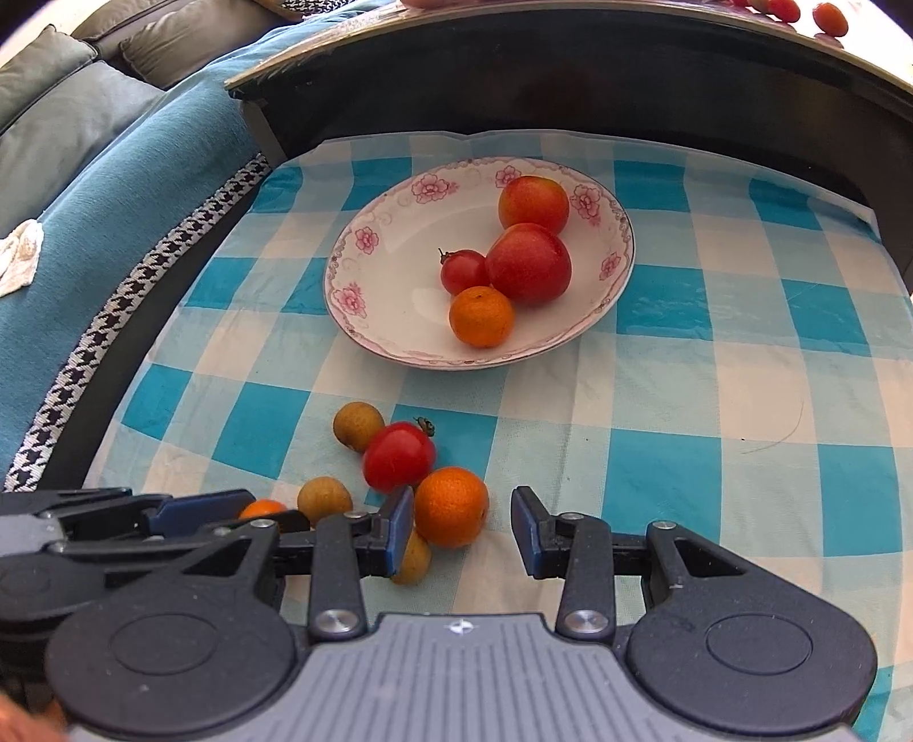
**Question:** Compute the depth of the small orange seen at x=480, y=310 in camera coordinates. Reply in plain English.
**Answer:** Estimated at 20.9 cm.

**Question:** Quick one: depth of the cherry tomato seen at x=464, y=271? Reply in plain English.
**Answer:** 23.1 cm.

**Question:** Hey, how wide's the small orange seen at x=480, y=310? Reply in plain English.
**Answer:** 3.4 cm, roughly.

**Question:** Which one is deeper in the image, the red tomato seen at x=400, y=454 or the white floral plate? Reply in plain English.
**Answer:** Farther: the white floral plate

